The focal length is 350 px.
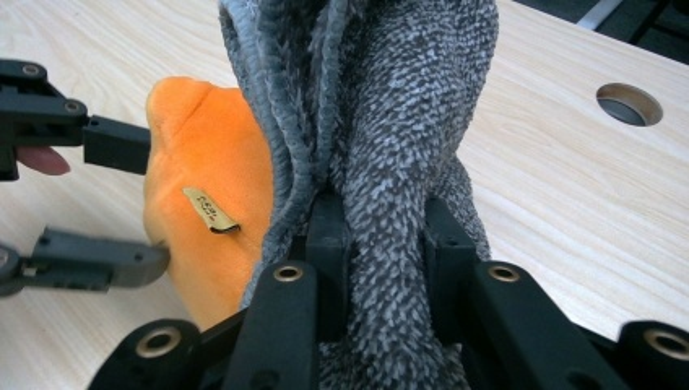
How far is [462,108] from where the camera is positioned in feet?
0.294

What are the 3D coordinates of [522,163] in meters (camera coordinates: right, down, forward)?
(0.128, -0.023, 0.253)

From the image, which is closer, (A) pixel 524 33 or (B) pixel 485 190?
(B) pixel 485 190

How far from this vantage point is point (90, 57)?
12.05 inches

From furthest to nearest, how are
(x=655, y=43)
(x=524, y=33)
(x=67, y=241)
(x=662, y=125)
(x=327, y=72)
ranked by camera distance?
(x=655, y=43) → (x=524, y=33) → (x=662, y=125) → (x=67, y=241) → (x=327, y=72)

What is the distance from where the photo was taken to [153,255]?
5.08 inches

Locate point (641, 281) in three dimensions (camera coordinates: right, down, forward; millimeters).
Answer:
(177, 52, 208)

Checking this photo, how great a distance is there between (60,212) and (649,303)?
1.190 ft

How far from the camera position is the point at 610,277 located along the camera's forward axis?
8.25 inches

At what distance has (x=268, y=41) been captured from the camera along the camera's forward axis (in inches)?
3.10

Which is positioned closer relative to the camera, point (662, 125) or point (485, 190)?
point (485, 190)

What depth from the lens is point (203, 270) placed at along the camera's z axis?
11.2cm

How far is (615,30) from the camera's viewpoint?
137.0 cm

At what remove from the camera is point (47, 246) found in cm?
11.1

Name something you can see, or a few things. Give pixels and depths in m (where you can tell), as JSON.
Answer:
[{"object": "orange plush ball", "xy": [212, 212]}, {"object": "grey fuzzy cloth", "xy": [381, 122], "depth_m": 0.083}]

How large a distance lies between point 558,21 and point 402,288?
0.389 m

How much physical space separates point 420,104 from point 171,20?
346mm

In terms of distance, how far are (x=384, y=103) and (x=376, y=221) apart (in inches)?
1.12
